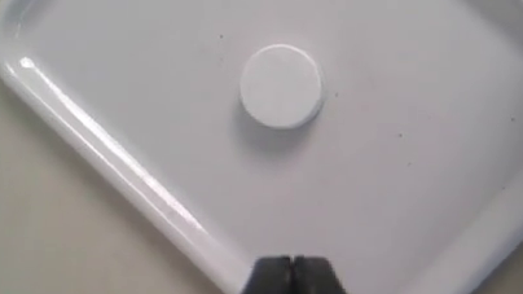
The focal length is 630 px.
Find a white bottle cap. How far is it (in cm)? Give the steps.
Position in the image: (282, 86)
Opposite edges: (281, 44), (281, 128)
Apparent size = 128 - 44 = 84 px
Physical size ≈ 4.0 cm
Depth = focal length × physical size / apparent size = 630 × 4.0 / 84 = 30.0 cm
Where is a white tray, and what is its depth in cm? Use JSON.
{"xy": [462, 113], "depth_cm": 29.3}
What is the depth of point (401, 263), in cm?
29.7
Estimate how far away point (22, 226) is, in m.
0.328
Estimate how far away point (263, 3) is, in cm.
30.8
